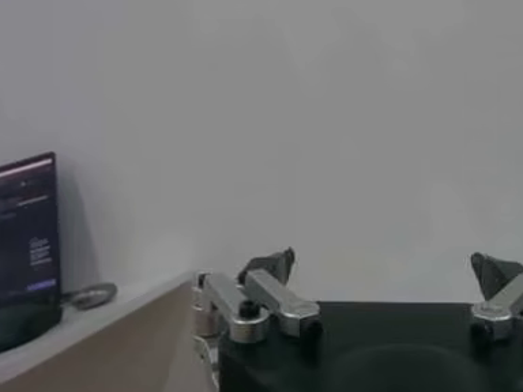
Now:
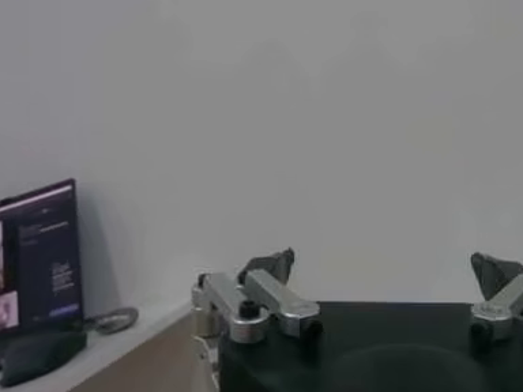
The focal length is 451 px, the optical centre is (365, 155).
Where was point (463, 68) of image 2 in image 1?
[455, 51]
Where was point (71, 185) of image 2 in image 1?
[51, 159]
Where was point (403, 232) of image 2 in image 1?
[389, 215]
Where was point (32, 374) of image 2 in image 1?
[2, 347]
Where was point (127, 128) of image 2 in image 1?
[110, 102]
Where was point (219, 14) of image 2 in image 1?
out of view
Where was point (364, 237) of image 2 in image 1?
[349, 219]
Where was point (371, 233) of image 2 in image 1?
[356, 215]
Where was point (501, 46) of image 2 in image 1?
[494, 30]
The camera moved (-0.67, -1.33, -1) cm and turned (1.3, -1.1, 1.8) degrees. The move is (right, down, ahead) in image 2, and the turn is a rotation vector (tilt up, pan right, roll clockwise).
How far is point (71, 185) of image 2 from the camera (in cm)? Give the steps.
In image 1: (51, 159)
Lens distortion: small
Without the rotation = (51, 159) rotated by (-1.3, 1.1, -1.8) degrees = (64, 179)
Shift in x = 64 - 71 = -7 px, too small to triangulate
Depth by eye: about 82.9 cm
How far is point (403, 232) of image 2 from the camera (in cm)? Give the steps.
In image 1: (389, 215)
Lens distortion: small
Without the rotation = (389, 215) rotated by (-1.3, 1.1, -1.8) degrees = (400, 225)
Shift in y = 225 - 232 = -7 px, too small to triangulate
Depth by eye: about 73.1 cm
